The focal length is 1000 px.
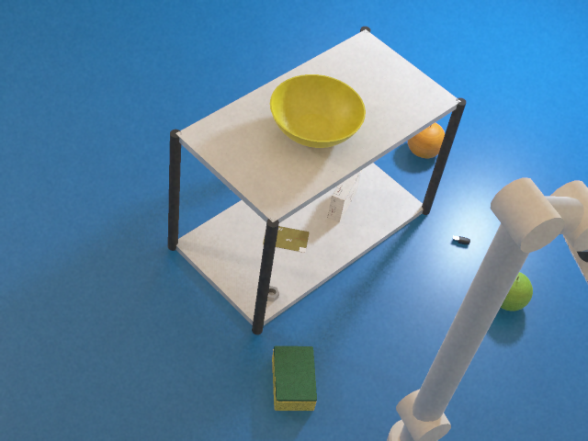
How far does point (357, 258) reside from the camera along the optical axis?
198.1 centimetres

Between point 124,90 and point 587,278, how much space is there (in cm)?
118.2

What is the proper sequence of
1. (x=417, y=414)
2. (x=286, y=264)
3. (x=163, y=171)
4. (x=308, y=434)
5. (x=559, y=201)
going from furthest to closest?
(x=163, y=171) > (x=286, y=264) > (x=308, y=434) > (x=417, y=414) > (x=559, y=201)

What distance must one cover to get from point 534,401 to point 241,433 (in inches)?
21.27

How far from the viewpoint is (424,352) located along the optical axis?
185.9cm

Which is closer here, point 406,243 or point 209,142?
point 209,142

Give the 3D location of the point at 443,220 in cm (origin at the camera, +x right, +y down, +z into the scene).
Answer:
(31.1, 0.1, 207.1)

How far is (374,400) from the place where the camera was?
1.78 metres

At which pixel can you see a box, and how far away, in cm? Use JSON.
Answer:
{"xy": [343, 197], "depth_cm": 197.1}

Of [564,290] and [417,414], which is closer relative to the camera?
[417,414]

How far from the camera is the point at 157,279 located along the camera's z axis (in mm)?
1897

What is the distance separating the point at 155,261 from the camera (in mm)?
1924

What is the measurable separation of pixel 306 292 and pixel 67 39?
0.87 metres

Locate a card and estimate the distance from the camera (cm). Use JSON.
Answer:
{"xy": [291, 239], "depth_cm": 197.7}

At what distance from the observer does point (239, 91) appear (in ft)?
7.39

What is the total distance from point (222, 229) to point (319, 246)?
0.19 m

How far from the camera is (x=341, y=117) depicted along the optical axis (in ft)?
5.78

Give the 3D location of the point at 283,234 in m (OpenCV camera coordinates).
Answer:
(-0.021, 0.028, 1.982)

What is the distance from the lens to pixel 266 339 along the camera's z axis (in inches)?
72.39
